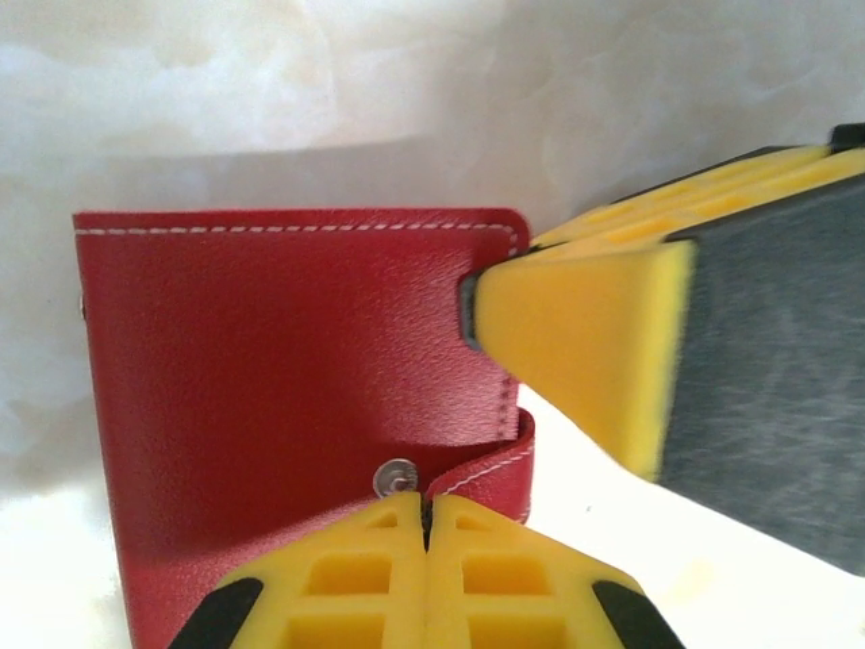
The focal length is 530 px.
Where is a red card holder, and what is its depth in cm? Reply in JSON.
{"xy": [277, 352], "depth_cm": 9.3}
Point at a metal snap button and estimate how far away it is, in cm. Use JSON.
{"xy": [395, 476], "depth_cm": 10.4}
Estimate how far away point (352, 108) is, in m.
0.105
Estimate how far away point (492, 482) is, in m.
0.107
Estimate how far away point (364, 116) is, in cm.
10.6
